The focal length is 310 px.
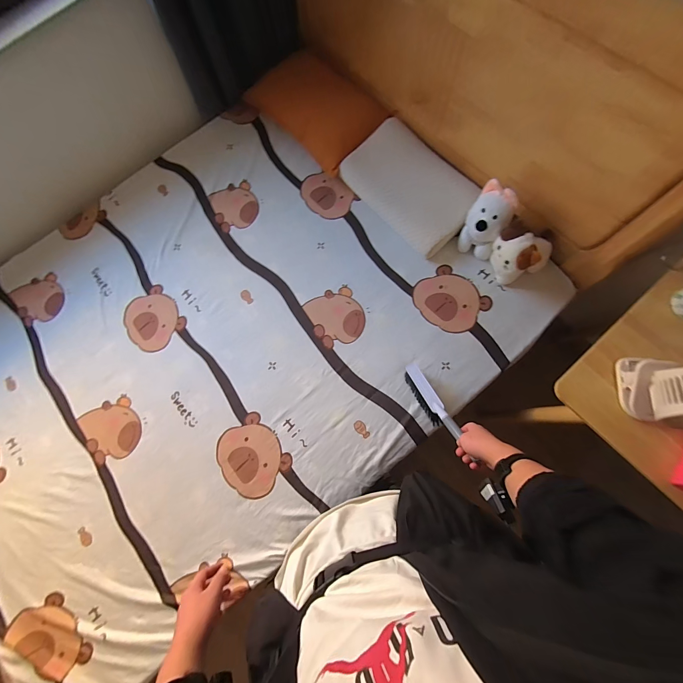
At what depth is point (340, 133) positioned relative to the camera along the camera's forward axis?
111.1 centimetres

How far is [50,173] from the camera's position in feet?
3.67

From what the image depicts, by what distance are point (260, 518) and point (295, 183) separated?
3.699ft

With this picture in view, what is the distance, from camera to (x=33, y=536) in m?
0.88

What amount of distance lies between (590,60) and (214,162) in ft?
3.75

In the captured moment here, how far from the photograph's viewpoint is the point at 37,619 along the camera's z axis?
2.718 ft

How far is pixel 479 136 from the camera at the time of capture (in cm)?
88.3

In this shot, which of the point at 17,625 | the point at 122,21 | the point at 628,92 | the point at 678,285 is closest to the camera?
the point at 628,92

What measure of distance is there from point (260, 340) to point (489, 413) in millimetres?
904

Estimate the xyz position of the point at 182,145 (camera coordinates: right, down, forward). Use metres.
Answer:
(-0.621, -0.767, 1.216)

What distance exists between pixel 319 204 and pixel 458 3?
1.995 feet

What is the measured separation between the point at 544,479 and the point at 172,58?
157.0cm

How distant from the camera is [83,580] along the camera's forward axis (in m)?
0.85

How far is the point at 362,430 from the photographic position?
36.26 inches

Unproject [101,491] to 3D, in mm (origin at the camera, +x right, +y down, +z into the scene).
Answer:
(-716, 449, 927)

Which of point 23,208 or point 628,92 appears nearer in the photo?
point 628,92

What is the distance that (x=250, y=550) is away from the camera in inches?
33.89

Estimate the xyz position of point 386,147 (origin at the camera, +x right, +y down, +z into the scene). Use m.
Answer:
(0.142, -0.616, 0.987)

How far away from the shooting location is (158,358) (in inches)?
40.61

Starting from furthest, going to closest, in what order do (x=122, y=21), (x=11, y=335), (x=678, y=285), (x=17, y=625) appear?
(x=11, y=335) > (x=122, y=21) > (x=17, y=625) > (x=678, y=285)

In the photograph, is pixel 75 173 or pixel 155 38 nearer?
pixel 155 38

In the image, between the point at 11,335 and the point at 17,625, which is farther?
the point at 11,335

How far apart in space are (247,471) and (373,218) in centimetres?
91.3
